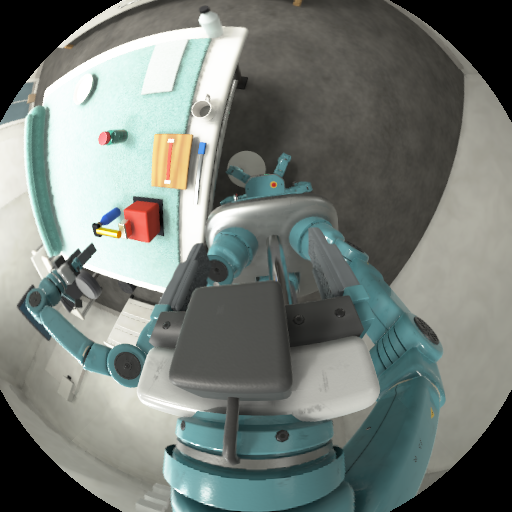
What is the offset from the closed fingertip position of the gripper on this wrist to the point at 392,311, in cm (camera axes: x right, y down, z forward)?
(20.7, 9.2, 4.0)

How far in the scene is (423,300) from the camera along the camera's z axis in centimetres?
145.3

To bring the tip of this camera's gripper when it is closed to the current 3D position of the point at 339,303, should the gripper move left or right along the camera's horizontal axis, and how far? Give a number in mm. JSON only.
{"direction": "right", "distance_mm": 36}

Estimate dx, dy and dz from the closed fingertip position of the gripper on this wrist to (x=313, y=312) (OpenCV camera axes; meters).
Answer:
(0.023, 0.031, -0.091)

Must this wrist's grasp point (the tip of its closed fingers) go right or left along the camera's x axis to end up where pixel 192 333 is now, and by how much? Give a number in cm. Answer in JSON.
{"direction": "left", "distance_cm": 1.8}

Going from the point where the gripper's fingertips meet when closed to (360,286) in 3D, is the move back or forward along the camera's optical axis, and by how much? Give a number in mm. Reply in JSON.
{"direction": "back", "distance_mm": 76}

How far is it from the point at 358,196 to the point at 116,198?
188.9 centimetres

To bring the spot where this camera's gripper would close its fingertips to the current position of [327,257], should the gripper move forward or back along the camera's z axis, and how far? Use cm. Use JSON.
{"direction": "back", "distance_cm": 4.9}

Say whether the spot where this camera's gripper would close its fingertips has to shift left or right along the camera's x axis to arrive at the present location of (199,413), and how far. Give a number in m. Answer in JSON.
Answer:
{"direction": "left", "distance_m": 0.019}

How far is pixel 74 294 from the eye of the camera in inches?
53.26

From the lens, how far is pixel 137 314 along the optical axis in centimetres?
205.7

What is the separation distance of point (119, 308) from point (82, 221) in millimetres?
2784

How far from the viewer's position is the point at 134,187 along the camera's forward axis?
2.124ft

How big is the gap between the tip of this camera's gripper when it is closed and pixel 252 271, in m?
0.53

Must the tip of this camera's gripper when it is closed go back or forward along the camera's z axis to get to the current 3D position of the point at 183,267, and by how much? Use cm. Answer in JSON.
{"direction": "back", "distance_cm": 3.3}

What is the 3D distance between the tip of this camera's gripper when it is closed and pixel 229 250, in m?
0.35

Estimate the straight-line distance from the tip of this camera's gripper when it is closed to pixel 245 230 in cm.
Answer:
41.8

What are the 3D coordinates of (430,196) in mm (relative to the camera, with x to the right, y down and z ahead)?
(2158, -736, 1277)

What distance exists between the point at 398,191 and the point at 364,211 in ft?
1.65

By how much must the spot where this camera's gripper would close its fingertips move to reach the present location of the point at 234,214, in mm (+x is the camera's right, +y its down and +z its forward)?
(-70, -127, 391)
